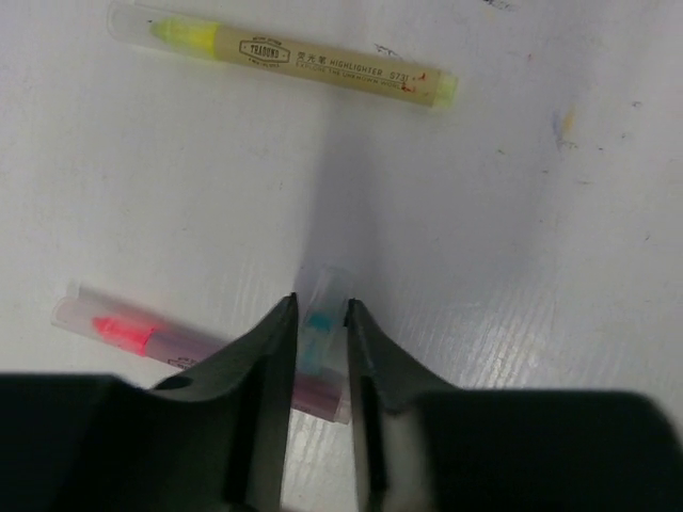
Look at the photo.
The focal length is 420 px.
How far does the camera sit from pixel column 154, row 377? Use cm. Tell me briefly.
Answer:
Depth: 16.6 centimeters.
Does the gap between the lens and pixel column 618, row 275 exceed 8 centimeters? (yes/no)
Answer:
yes
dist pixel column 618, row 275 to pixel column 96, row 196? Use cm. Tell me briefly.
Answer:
Straight line: 18.9 centimeters.
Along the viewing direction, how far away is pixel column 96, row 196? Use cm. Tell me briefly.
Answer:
Maybe 15.8 centimeters.
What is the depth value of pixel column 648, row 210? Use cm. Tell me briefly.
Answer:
Approximately 13.4 centimeters.
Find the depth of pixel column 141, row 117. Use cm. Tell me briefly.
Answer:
I'd estimate 15.2 centimeters.
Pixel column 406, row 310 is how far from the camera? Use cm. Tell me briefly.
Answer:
Approximately 14.9 centimeters.
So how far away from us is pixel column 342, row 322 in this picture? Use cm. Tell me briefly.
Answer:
It's 15.2 centimeters away.
